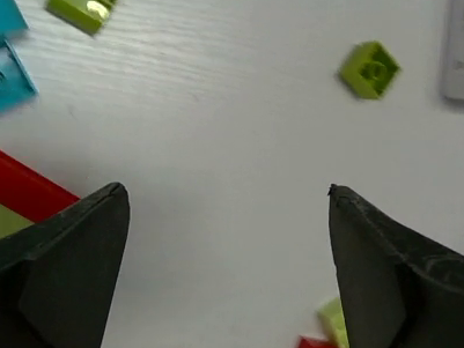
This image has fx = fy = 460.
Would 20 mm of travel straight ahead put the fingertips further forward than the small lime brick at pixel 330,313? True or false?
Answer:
false
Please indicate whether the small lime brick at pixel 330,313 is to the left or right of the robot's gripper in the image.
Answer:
right
